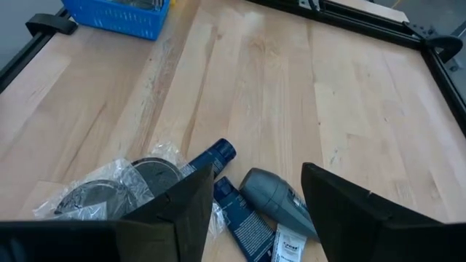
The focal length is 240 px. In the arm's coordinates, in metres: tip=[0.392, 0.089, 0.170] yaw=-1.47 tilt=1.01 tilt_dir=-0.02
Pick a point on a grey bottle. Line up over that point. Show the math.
Grey bottle: at (274, 197)
Spot straight below the gripper: (212, 246)
Gap right in the picture ≈ 0.056 m
Gap up in the picture ≈ 0.042 m
Picture right, in the arm's axes = (cos(yaw), sin(yaw)) = (cos(-1.47), sin(-1.47)) = (0.101, -0.995)
Picture up, in the arm's axes = (-sin(yaw), cos(yaw)) = (0.995, 0.101)
Move = gap right · picture right + gap up · picture up = 0.056 · (0.101, -0.995) + 0.042 · (0.995, 0.101) = (0.047, -0.051) m
Target = tip + move = (0.392, 0.089) + (0.047, -0.051) = (0.439, 0.038) m
Distance to move = √(0.047² + (-0.051)²) = 0.069 m
Lined up already (within 0.02 m)? 0.069 ≥ 0.02, so no
